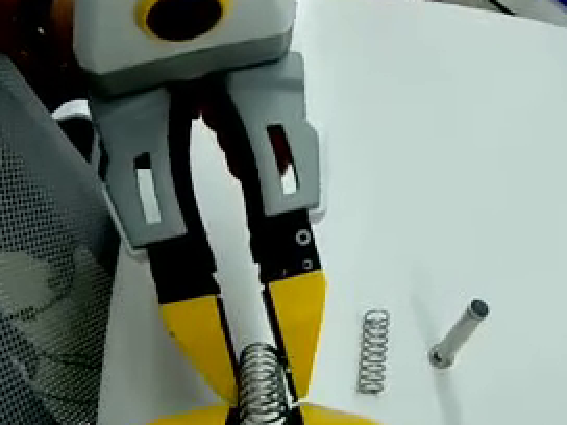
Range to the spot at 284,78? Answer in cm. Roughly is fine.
Along the camera's viewing axis, the spot at 284,78 is 16 cm out.
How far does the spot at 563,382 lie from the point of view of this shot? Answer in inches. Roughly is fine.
Relative to the camera, the spot at 563,382 sits at a depth of 9 in.
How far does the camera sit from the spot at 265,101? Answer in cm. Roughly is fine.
The distance between the lens and the spot at 265,101 is 16 cm.
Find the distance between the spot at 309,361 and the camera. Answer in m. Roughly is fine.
In camera coordinates, the spot at 309,361 has a depth of 0.15 m.
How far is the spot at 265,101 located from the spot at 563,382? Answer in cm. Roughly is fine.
distance from the spot at 265,101 to the spot at 563,382 is roughly 26 cm
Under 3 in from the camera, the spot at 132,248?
no
